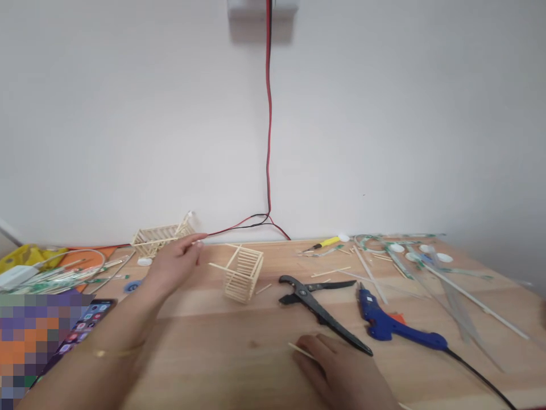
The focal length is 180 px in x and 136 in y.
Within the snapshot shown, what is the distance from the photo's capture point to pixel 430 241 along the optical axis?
2.010 ft

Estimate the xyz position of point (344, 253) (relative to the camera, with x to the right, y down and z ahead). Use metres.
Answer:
(0.191, 0.177, 0.531)

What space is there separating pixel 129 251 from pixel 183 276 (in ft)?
1.104

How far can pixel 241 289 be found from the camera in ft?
1.074

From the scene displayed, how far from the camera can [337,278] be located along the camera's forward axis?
1.466ft

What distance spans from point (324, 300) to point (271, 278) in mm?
116

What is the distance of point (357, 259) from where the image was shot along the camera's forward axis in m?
0.518

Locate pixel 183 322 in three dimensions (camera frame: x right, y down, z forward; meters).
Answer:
(-0.162, 0.284, 0.306)

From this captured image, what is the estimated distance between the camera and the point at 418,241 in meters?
0.599

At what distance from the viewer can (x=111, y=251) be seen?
43.2 cm

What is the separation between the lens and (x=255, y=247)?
0.518 metres

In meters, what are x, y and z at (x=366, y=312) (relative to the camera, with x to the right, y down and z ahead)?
(0.170, 0.265, 0.367)

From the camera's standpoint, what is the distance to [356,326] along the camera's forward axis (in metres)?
0.353

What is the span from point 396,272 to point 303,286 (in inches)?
9.87

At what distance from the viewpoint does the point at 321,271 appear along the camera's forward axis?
1.520 ft

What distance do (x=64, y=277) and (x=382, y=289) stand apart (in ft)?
2.321

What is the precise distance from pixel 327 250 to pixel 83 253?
66.0 cm
